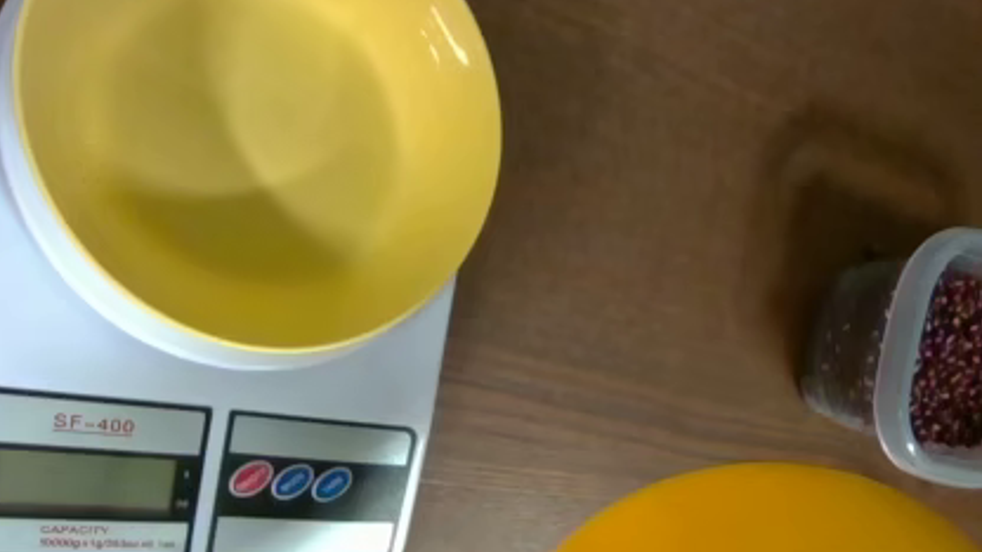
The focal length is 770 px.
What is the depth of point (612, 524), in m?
0.090
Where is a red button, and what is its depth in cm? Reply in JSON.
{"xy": [253, 475], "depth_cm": 26.7}
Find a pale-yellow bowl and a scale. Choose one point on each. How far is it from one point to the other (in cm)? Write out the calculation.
Pale-yellow bowl: at (260, 93), depth ≈ 23.0 cm
Scale: at (138, 463), depth ≈ 24.9 cm
Difference across the image ≈ 12.3 cm
Depth difference = 24.9 − 23.0 = 1.9 cm
Distance = √(difference across the image² + depth difference²) = √(12.3² + 1.9²) = 12.4 cm
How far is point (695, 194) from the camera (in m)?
0.364
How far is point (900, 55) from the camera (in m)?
0.417
